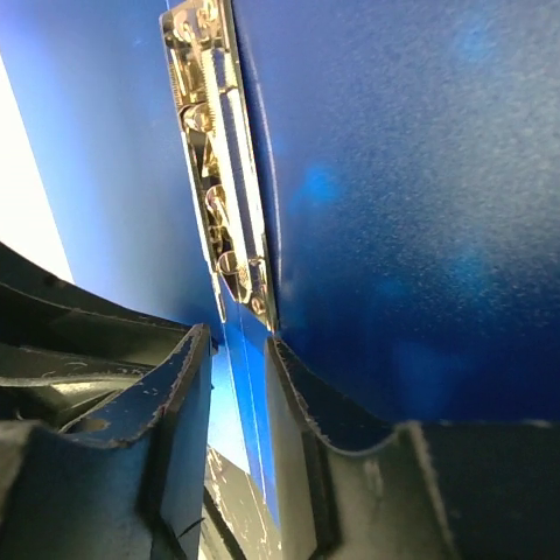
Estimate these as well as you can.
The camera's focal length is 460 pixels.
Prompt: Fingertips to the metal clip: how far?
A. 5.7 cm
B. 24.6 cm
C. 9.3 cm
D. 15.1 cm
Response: C

